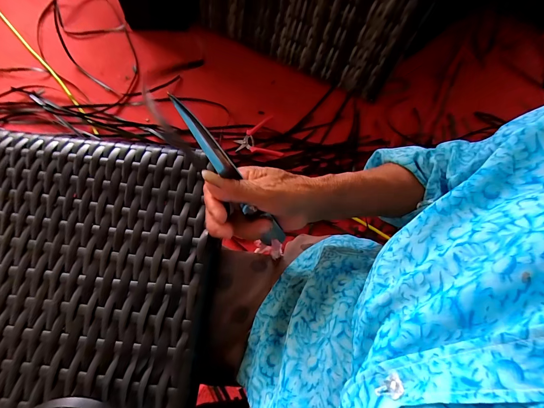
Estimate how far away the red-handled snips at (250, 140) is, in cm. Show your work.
Opposite edges: (236, 152), (281, 152)
Physical size ≈ 12.9 cm
Size in the image = 281 - 236 = 45 px
Focal length ≈ 280 px
Depth = focal length · physical size / size in the image = 280 · 12.9 / 45 = 80.3 cm
